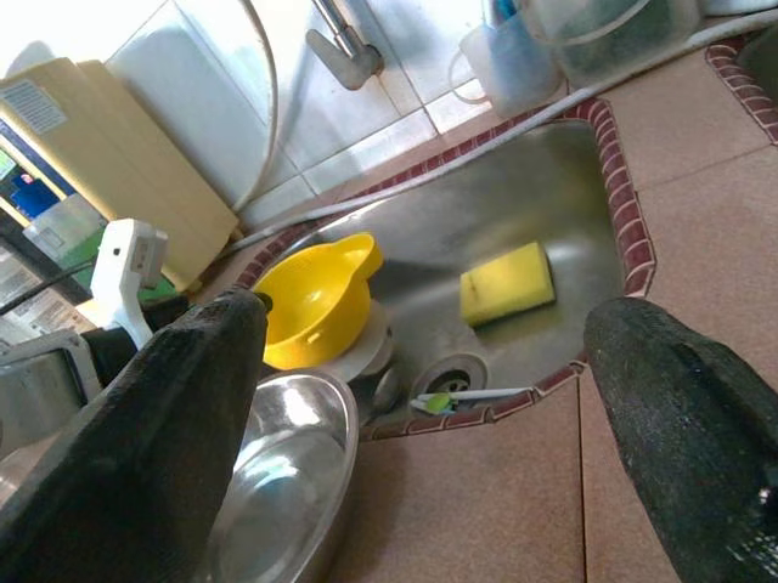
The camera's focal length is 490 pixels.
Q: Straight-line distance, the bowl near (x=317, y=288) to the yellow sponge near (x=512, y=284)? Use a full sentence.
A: A string stretched from the bowl near (x=317, y=288) to the yellow sponge near (x=512, y=284) would measure 206mm.
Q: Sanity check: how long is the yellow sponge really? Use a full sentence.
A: In the real world, the longest dimension of the yellow sponge is about 97mm.
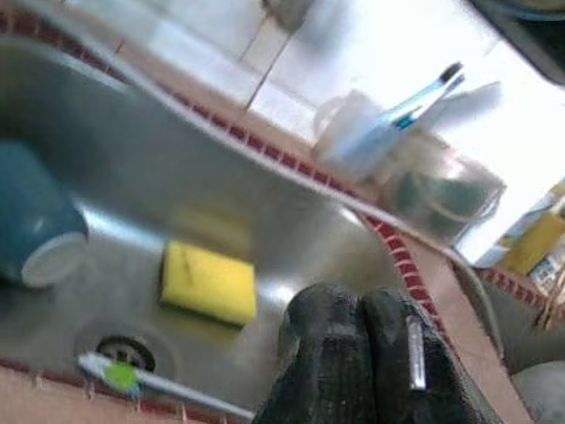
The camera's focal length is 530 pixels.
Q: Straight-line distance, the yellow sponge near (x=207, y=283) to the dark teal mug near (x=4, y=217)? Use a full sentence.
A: A string stretched from the yellow sponge near (x=207, y=283) to the dark teal mug near (x=4, y=217) would measure 192mm.
